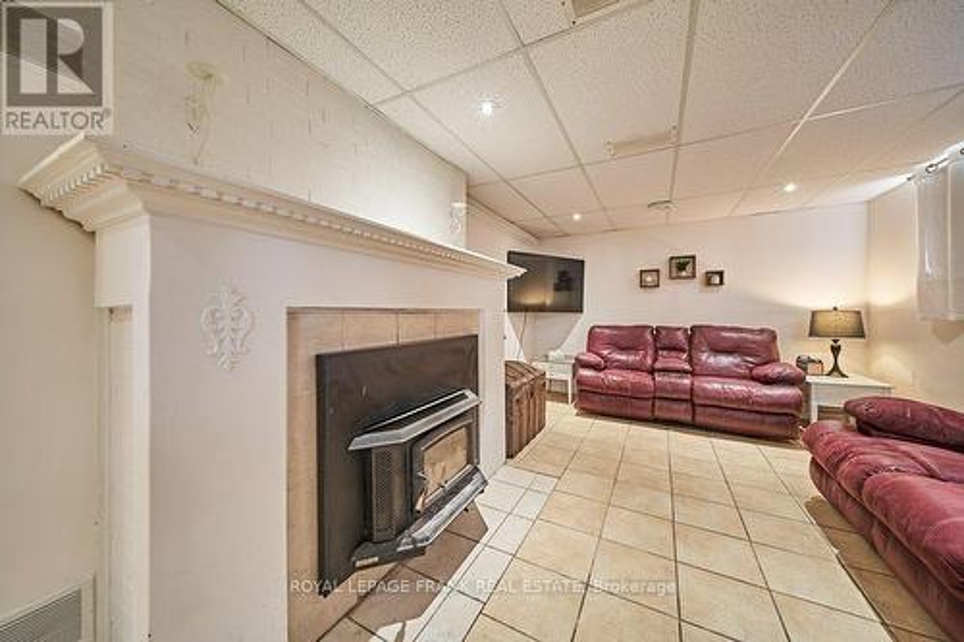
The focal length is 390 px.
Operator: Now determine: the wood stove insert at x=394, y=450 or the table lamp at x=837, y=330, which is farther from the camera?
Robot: the table lamp
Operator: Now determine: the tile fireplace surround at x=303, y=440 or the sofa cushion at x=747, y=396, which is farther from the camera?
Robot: the sofa cushion
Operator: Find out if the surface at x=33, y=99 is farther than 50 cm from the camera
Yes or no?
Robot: yes
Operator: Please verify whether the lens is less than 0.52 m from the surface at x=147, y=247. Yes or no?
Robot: no
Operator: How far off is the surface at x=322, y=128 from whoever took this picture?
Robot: approx. 1.62 m
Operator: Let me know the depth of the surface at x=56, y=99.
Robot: approx. 1.10 m
